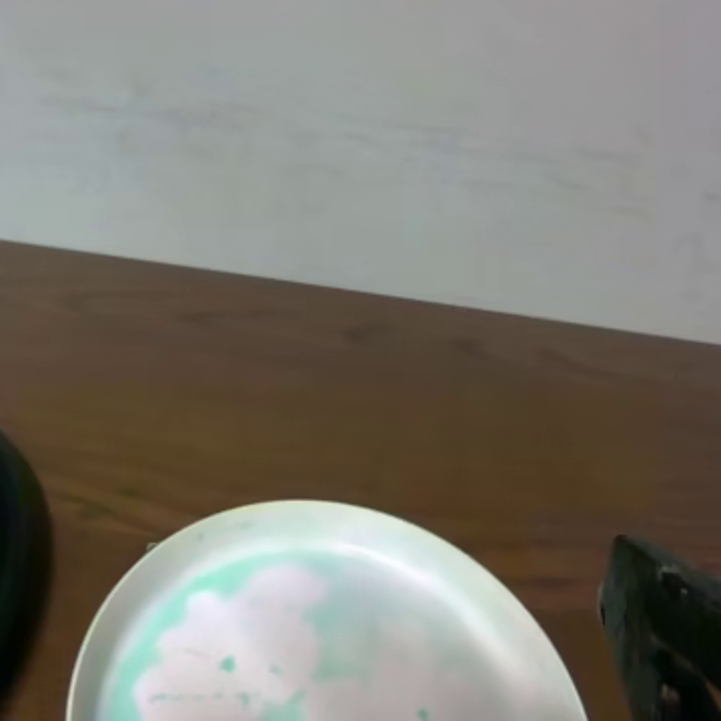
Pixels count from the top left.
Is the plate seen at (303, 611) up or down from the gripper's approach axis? To aim directly at the plate seen at (303, 611), the end effector must shift, in its own frame, down.
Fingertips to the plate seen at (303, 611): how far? The distance separating the plate seen at (303, 611) from the fingertips is 211 millimeters.
